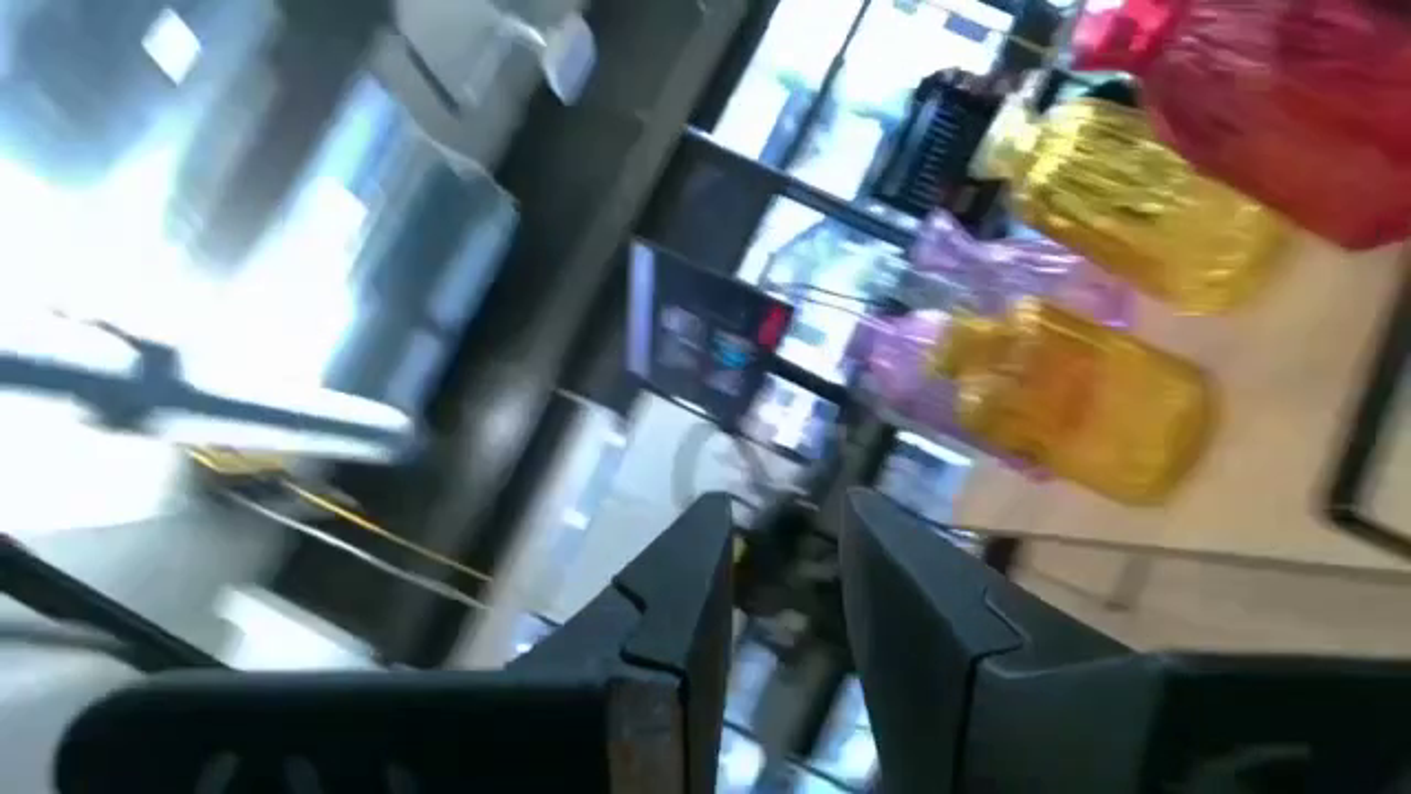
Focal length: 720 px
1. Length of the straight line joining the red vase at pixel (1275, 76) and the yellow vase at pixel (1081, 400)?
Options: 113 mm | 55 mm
113 mm
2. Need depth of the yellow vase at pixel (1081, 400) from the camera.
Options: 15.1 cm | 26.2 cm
26.2 cm
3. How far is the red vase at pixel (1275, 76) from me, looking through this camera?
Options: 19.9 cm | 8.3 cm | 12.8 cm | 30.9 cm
19.9 cm
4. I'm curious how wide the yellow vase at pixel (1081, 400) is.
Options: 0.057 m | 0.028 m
0.057 m
